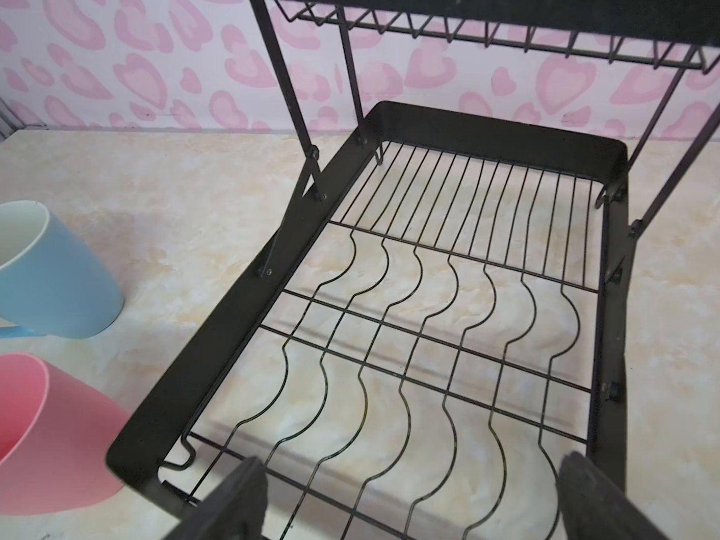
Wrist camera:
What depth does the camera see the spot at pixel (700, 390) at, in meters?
Approximately 0.238 m.

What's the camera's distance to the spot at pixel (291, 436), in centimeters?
Approximately 26.5 cm.

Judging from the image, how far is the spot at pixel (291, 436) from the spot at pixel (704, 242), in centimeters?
Approximately 44.0 cm.

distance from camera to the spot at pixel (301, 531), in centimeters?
Approximately 23.0 cm.

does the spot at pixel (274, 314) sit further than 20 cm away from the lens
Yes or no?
Yes.

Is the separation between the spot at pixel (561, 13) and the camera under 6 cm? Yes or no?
No.

